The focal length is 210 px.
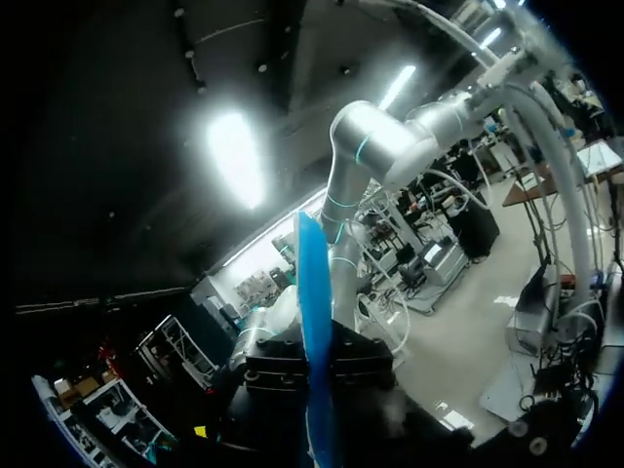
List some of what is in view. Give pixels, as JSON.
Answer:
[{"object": "insole", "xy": [314, 331]}]

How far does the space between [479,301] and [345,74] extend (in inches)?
111.23

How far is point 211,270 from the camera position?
13.103ft

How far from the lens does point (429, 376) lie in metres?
0.933

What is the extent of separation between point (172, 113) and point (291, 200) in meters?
3.024

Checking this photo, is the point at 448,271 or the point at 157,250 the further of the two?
the point at 157,250

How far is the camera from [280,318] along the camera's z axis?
34.4 cm

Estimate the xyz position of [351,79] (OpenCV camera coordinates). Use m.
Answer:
(0.420, -2.145, 2.099)

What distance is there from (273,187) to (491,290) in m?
3.351

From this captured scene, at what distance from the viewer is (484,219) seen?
1.481 metres

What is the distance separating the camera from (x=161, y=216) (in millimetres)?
2010

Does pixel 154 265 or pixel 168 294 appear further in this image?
pixel 168 294

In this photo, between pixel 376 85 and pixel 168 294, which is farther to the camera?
pixel 168 294

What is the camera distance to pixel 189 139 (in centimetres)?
148.7

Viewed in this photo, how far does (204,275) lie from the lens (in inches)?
156.82

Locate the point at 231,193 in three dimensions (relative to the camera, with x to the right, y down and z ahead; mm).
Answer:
(-1300, -691, 2780)

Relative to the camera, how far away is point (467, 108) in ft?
1.035

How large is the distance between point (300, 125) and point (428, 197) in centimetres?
184.5
